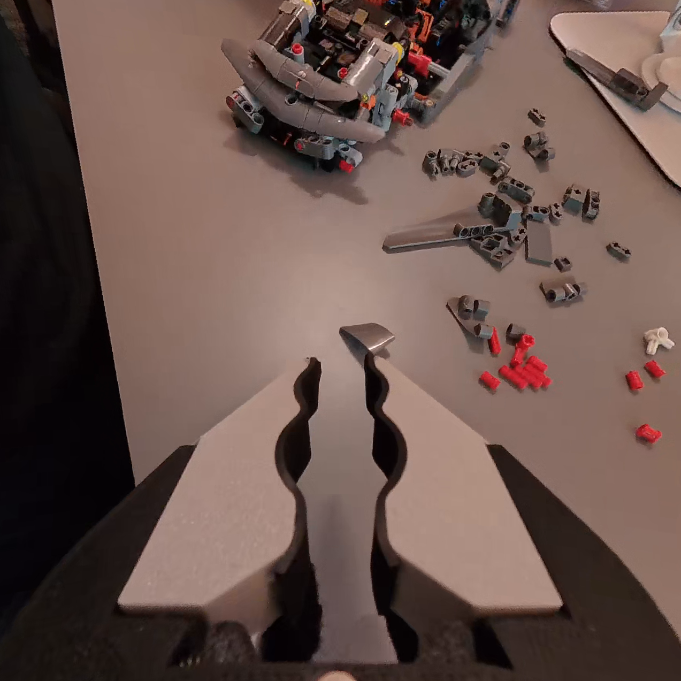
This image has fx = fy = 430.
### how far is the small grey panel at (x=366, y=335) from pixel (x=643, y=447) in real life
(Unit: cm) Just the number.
15.3

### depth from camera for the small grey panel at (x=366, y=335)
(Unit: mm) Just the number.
220

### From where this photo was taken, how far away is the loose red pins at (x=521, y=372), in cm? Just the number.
22.4

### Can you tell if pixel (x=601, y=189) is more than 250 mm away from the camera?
Yes.

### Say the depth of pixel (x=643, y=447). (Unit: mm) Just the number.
214

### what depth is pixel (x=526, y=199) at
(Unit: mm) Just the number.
295

